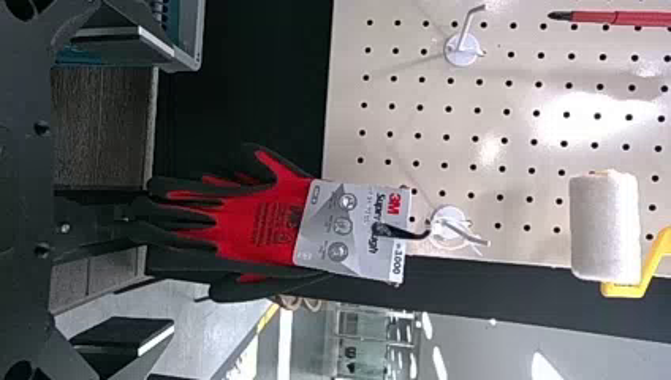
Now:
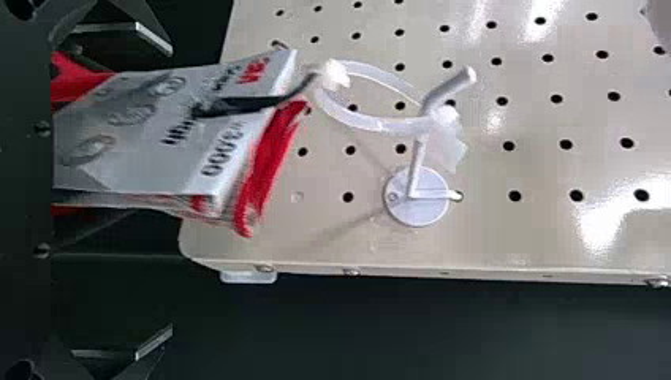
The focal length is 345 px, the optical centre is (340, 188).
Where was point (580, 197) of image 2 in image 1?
[529, 227]
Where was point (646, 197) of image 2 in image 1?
[559, 229]
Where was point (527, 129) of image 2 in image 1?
[512, 187]
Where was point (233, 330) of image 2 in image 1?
hidden
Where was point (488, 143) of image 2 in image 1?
[489, 194]
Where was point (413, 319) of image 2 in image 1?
[433, 266]
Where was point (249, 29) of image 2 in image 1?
[344, 88]
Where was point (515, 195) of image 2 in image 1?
[497, 223]
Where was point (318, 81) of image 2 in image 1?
[431, 232]
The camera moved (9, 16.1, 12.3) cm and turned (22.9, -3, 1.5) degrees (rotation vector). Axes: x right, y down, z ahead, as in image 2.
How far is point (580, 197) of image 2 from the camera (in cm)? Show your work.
Match in image 1: (529, 227)
Lens distortion: small
With the camera's turn undone = (529, 227) rotated by (-22.9, 3, -1.5) degrees = (585, 380)
Parallax in y = 380 - 197 = 183 px
Pixels from centre = 380 - 188 = 192 px
Depth = (focal length * move down - pixels from centre * move ahead) / parallax = (345 * 16.1 - 192 * 12.3) / 183 = (5554.5 - 2361.6) / 183 = 3192.9 / 183 = 17.4 cm
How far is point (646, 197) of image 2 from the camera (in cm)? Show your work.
Match in image 1: (559, 229)
Lens distortion: small
With the camera's turn undone = (559, 229) rotated by (-22.9, 3, -1.5) degrees = (623, 382)
Parallax in y = 382 - 197 = 185 px
Pixels from centre = 382 - 188 = 194 px
Depth = (focal length * move down - pixels from centre * move ahead) / parallax = (345 * 16.1 - 194 * 12.3) / 185 = (5554.5 - 2386.2) / 185 = 3168.3 / 185 = 17.1 cm
